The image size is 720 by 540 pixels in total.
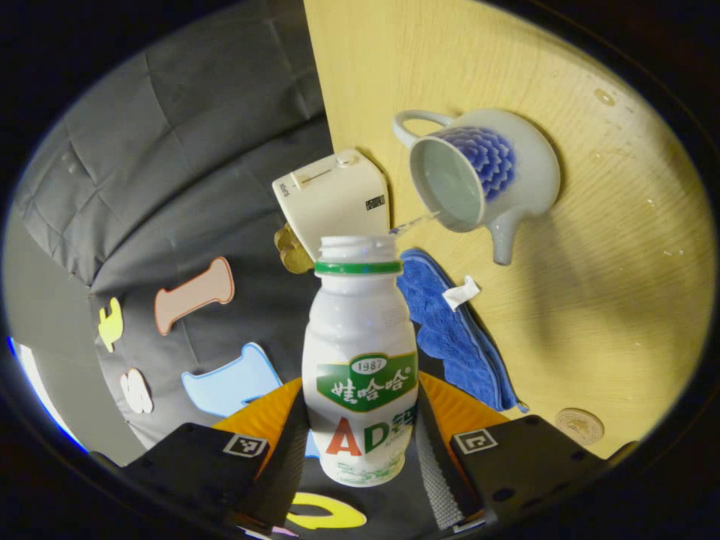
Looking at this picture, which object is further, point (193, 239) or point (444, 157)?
point (193, 239)

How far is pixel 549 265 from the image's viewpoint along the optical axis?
14.5 centimetres

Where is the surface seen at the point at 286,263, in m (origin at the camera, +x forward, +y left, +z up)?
(0.436, 0.139, 0.014)

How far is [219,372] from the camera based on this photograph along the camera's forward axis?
0.464 meters

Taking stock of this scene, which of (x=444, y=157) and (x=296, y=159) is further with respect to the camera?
(x=296, y=159)

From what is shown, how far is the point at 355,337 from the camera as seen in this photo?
0.091 meters

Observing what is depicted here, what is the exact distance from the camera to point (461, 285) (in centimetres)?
30.3

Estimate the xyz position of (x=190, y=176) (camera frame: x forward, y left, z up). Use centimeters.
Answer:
(51.6, 48.5, 31.1)

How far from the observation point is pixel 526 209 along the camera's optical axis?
0.103 metres

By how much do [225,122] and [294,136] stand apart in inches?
8.45

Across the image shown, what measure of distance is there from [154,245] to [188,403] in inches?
22.72

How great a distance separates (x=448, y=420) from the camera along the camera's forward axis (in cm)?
8.0

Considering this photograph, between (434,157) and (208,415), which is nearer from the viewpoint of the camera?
(434,157)

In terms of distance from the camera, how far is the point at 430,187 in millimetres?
144

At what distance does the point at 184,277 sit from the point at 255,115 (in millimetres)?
536

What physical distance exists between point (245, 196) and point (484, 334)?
67.8 centimetres

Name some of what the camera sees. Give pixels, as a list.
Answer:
- water bottle (361,353)

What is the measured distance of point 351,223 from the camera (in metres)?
0.373
